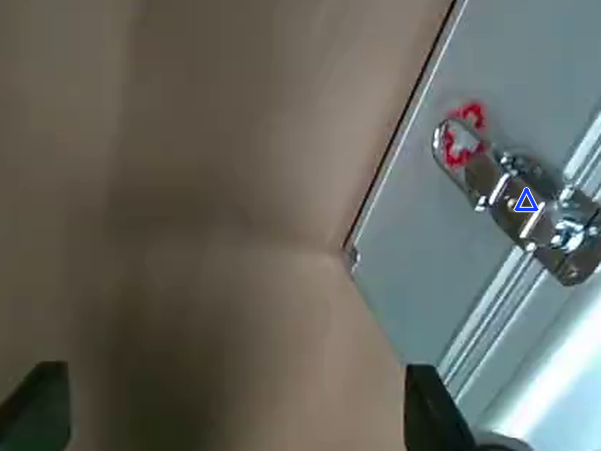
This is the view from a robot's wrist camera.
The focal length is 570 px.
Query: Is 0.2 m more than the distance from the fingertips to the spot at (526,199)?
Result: yes
